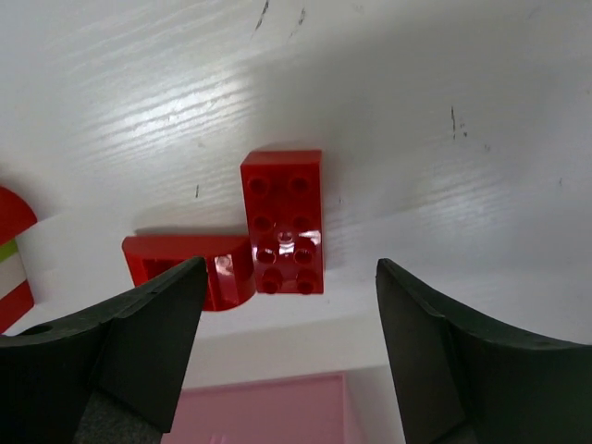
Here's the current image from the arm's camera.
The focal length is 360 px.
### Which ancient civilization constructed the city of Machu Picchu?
The Inca civilization.

### Give me the range from the camera to the wider pink tray seen at <268, 407>. Roughly is fine. Don't use digits.
eight inches

### Give the depth of the desk seen at <416, 111> relative to the camera. Roughly is fine. Don't use digits.
six inches

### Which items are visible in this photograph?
Two red toy blocks, a pink container, black gripper fingers and a partly visible striped object are on or above a pale surface.

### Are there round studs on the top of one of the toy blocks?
Yes, there are.

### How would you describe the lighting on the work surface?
The lighting is uneven, with bright reflections on the surface and soft shadows beside the objects.

